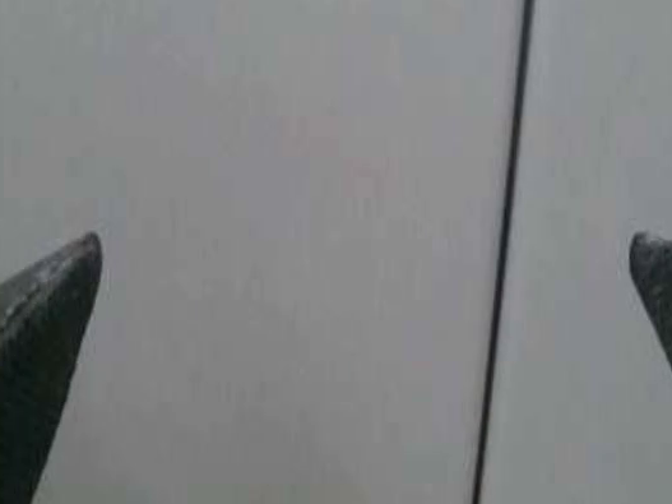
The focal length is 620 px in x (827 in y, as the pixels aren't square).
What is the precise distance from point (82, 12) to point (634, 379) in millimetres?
456

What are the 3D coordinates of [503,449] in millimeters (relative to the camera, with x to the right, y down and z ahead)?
(132, 118, 499)

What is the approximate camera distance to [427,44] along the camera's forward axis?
0.43m

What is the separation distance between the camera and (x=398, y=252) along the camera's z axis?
46.4 cm

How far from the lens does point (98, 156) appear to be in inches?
17.78

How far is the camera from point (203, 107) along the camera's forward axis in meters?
0.44

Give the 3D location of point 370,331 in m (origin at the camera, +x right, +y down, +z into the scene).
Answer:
(0.025, 0.045, 0.479)

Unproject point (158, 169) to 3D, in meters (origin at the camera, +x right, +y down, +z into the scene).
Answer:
(-0.131, -0.046, 0.453)

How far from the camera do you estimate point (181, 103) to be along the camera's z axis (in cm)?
44.2

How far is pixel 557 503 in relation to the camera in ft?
1.67

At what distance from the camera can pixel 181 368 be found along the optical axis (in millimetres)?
490

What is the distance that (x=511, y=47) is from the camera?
1.404 ft

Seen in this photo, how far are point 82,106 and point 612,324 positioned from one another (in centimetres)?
41.0

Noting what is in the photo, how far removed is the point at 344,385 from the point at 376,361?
2.9 centimetres

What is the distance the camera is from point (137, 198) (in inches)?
18.06

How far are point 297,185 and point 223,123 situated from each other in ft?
0.21

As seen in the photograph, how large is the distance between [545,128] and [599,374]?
0.15m

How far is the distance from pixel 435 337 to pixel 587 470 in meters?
0.15
